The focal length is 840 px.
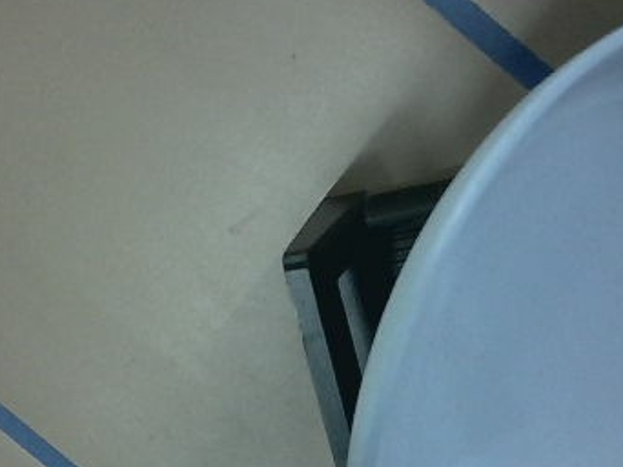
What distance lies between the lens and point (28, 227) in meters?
0.32

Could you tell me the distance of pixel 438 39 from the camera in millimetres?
278

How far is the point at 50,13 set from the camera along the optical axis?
0.972 ft

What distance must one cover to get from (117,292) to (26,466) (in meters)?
0.09

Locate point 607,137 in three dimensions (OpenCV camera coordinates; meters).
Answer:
(0.069, -0.023, 0.201)

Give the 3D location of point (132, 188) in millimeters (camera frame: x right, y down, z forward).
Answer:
(-66, -16, 308)

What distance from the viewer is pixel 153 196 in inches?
12.10

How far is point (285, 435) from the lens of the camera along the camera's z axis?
1.061 ft

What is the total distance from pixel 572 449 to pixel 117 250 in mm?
178

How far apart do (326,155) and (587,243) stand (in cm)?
11.1

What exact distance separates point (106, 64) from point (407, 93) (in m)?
0.11

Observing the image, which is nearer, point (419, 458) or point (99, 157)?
point (419, 458)

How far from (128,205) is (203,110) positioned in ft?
0.15

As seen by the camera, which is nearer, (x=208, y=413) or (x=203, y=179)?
(x=203, y=179)

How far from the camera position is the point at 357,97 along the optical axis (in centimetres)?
28.7

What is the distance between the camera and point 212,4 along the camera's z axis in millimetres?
286

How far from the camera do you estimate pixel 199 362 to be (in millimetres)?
321

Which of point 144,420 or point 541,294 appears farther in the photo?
point 144,420

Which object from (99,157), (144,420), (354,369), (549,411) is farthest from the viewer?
(144,420)

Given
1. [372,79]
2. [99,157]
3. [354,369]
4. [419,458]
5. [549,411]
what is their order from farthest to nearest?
[99,157] → [372,79] → [354,369] → [549,411] → [419,458]

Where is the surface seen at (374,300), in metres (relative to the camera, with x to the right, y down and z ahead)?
(0.019, 0.021, 0.264)

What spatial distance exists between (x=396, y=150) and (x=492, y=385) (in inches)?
4.39

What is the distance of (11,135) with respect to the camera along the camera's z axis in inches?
12.23
